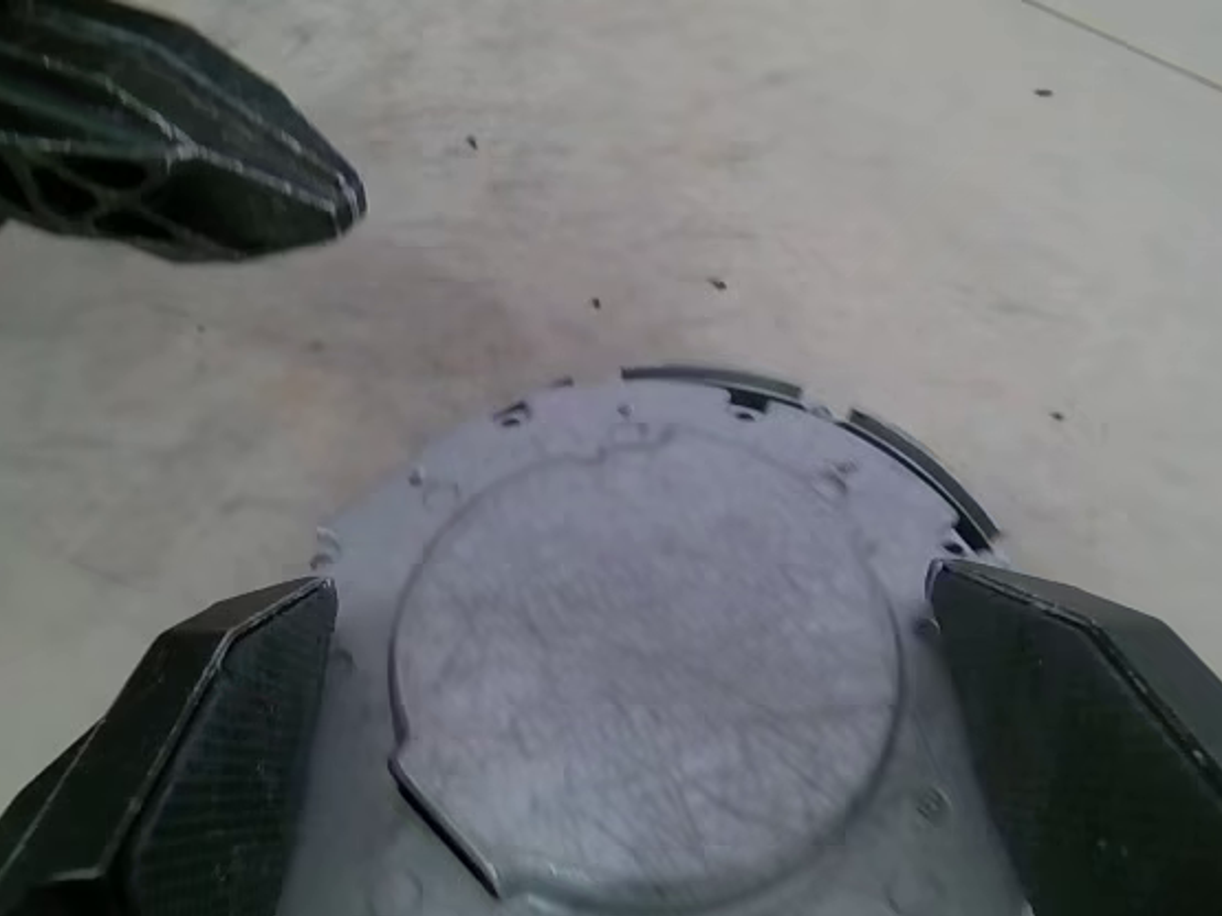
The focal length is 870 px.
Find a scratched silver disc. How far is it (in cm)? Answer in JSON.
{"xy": [644, 802], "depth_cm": 8.4}
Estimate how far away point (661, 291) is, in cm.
17.6
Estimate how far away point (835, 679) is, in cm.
9.2
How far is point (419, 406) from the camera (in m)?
0.165
